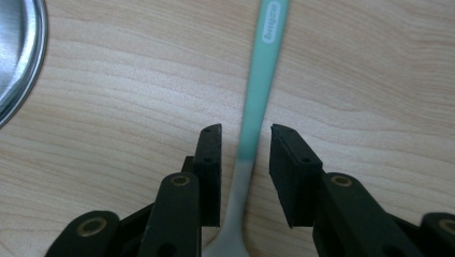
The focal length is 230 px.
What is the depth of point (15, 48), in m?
0.134
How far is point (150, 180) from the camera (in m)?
0.130
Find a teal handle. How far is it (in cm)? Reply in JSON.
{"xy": [257, 104], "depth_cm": 12.8}
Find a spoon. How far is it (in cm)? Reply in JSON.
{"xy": [226, 245], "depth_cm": 12.7}
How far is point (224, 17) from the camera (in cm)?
13.5
